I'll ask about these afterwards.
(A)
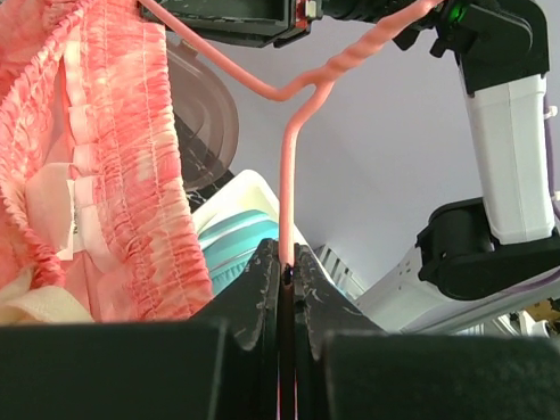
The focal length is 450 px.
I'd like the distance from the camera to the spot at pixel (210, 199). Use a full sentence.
The spot at pixel (210, 199) lies at roughly 15.5 inches from the camera.

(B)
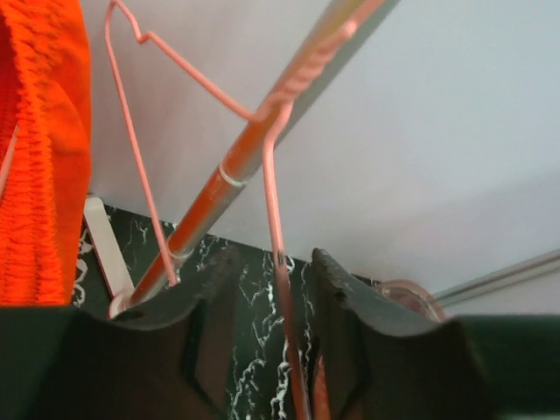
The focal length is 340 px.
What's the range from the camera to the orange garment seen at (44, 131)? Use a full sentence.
The camera's distance to the orange garment seen at (44, 131) comes out to 5.7 inches.

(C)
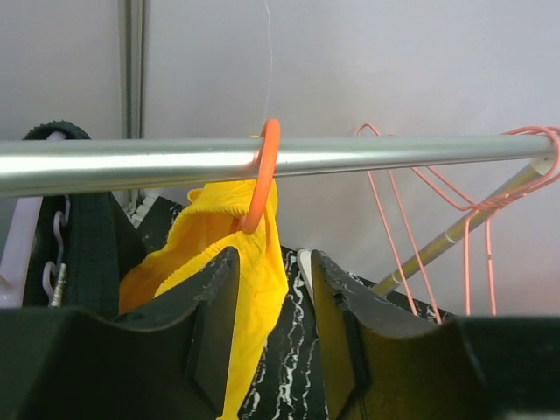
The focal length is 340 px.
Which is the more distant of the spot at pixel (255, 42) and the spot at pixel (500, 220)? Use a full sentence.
Given the spot at pixel (255, 42) and the spot at pixel (500, 220), the farther one from the lens is the spot at pixel (500, 220).

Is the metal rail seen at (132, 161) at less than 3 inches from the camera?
no

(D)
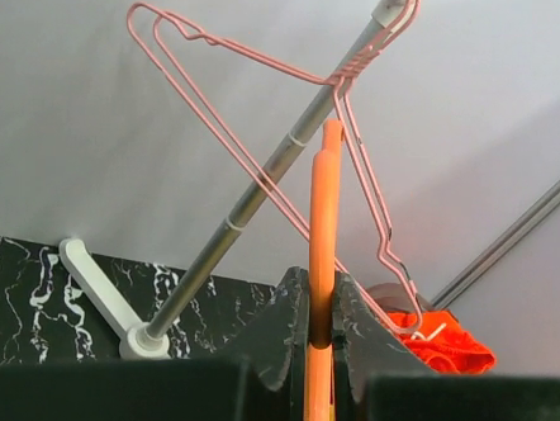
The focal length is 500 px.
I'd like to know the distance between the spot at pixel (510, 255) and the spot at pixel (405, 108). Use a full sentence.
From the spot at pixel (510, 255) to the spot at pixel (405, 108) it is 19.2 inches.

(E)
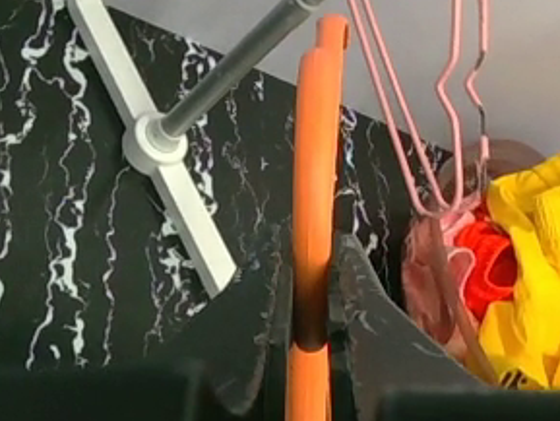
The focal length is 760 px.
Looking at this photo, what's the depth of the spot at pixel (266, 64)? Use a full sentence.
The z-distance from the camera to the spot at pixel (266, 64) is 35.1 inches.

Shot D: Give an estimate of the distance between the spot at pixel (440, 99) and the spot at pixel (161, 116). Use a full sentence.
A string stretched from the spot at pixel (440, 99) to the spot at pixel (161, 116) would measure 15.5 inches.

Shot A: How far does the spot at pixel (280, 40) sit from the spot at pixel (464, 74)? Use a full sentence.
distance from the spot at pixel (464, 74) to the spot at pixel (280, 40) is roughly 5.6 inches

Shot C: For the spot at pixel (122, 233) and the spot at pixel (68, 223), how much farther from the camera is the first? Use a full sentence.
The distance from the camera to the spot at pixel (122, 233) minus the distance to the spot at pixel (68, 223) comes out to 5.0 inches.

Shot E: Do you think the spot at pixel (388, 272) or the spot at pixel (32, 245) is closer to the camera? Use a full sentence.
In the comparison between the spot at pixel (388, 272) and the spot at pixel (32, 245), the closer to the camera is the spot at pixel (32, 245).

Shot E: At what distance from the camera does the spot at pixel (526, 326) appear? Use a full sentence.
The camera's distance to the spot at pixel (526, 326) comes out to 30.8 inches.

